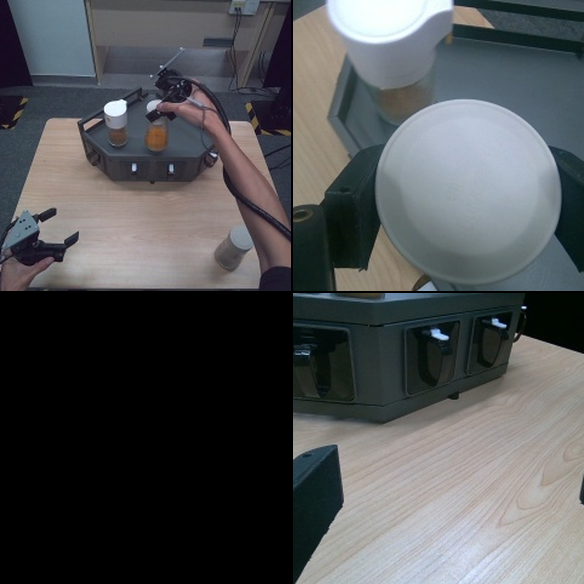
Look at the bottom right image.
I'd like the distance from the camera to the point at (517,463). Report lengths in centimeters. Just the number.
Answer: 34.3
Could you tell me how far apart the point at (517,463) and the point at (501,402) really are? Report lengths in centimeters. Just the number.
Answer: 16.6
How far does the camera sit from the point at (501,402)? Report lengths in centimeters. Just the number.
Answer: 47.7
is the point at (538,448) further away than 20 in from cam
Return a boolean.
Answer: false
